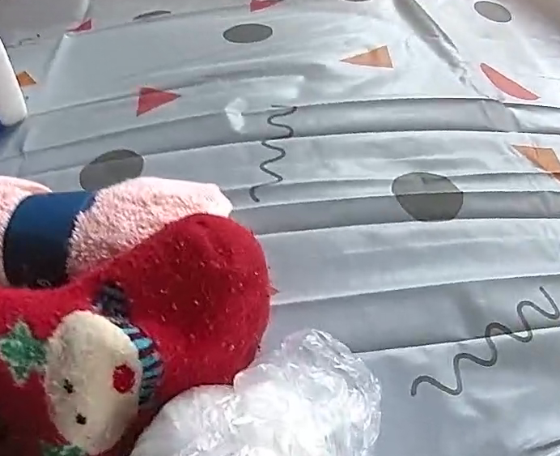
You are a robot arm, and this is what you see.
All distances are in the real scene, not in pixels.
Input: Compute the norm of the vector from the spot at column 428, row 34 to the spot at column 58, row 243.
Output: 25.9 cm
Input: camera to the spot at column 286, row 18 longer than camera to the spot at column 25, row 239? Answer yes or no.
Output: yes
Input: Can you tell me whether the spot at column 476, row 246 or the spot at column 341, row 88 is closer to the camera?
Output: the spot at column 476, row 246
Input: Tell me the distance between the camera and the spot at column 67, row 225.
Output: 15.3 cm
